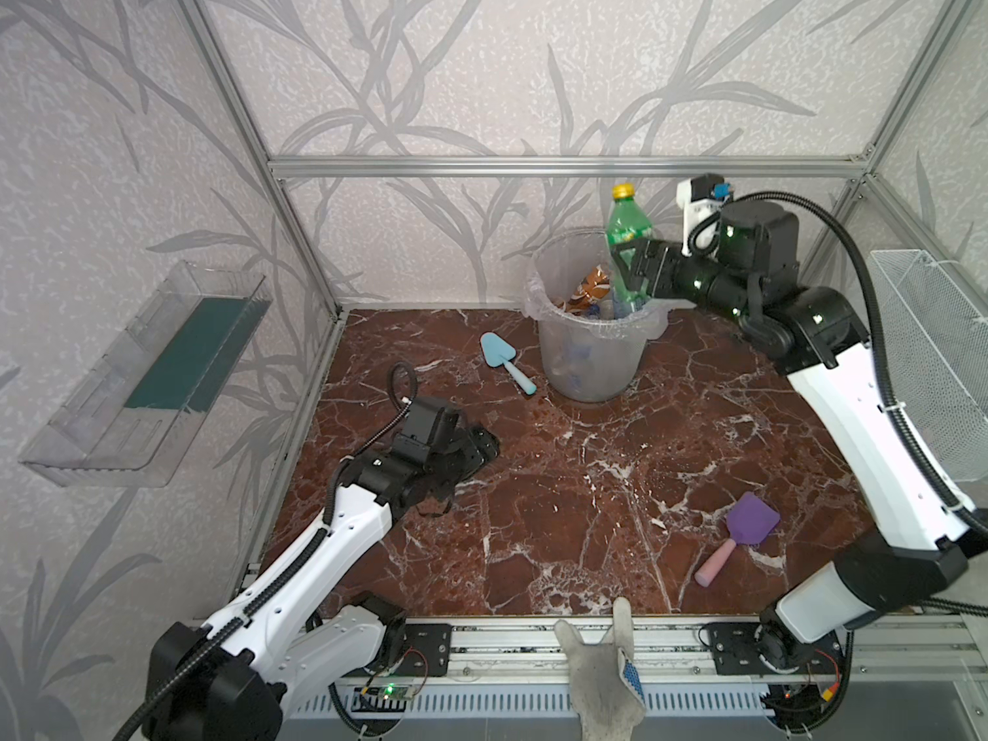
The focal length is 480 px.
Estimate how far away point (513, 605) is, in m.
0.799
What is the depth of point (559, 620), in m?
0.785
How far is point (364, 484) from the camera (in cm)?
53.8
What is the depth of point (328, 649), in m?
0.546
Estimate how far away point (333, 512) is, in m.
0.506
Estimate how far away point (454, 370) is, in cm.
111.8
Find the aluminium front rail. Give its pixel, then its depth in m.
(489, 645), 0.768 m
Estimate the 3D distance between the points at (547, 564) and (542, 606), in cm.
6.7
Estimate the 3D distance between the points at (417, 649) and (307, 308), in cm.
81.1
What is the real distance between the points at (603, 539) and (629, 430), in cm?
23.8
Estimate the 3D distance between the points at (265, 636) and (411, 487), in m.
0.188
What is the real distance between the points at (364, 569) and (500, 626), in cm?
25.4
